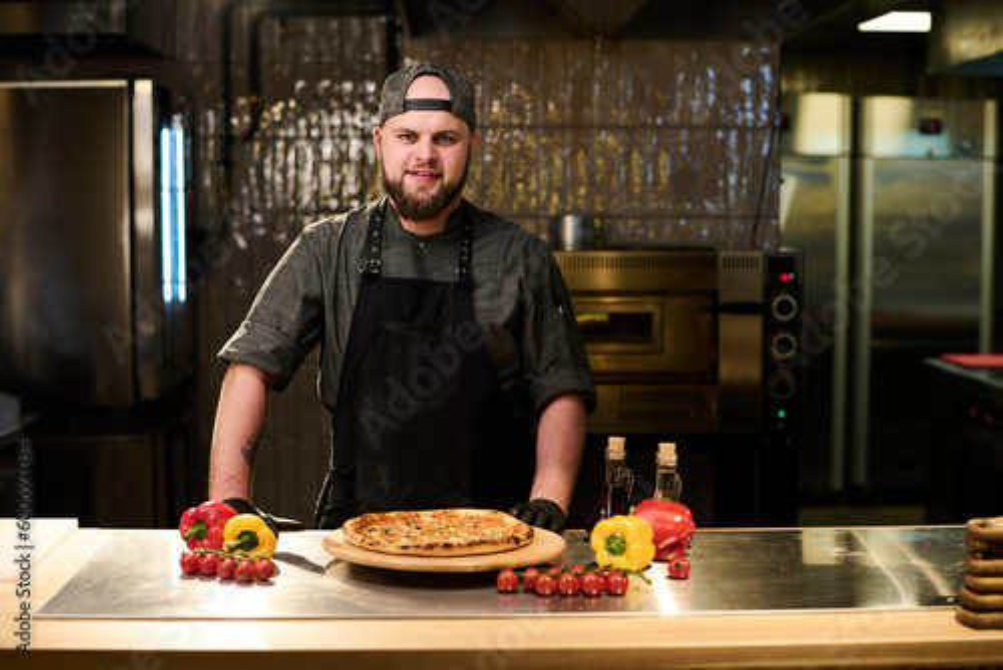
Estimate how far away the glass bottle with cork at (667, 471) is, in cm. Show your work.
Endpoints: (669, 441), (667, 501)
True span: about 10.7 cm
Apparent span = sqrt((669 - 667)^2 + (501 - 441)^2) = 60 px
Focal length: about 1160 px
Distance = focal length * true span / apparent span = 1160 * 10.7 / 60 = 206.9 cm
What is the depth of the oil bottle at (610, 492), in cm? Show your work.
Endpoints: (612, 436), (589, 534)
True span: about 17.9 cm
Apparent span = sqrt((612 - 589)^2 + (534 - 436)^2) = 101 px
Distance = focal length * true span / apparent span = 1160 * 17.9 / 101 = 205.6 cm
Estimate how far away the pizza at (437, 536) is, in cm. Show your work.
Endpoints: (343, 536), (533, 530)
True span: about 30.8 cm
Apparent span = sqrt((533 - 343)^2 + (536 - 530)^2) = 190 px
Distance = focal length * true span / apparent span = 1160 * 30.8 / 190 = 188.0 cm
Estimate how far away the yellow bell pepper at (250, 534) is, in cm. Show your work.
Endpoints: (222, 540), (278, 540)
True span: about 9.0 cm
Apparent span = 278 - 222 = 56 px
Distance = focal length * true span / apparent span = 1160 * 9.0 / 56 = 186.4 cm
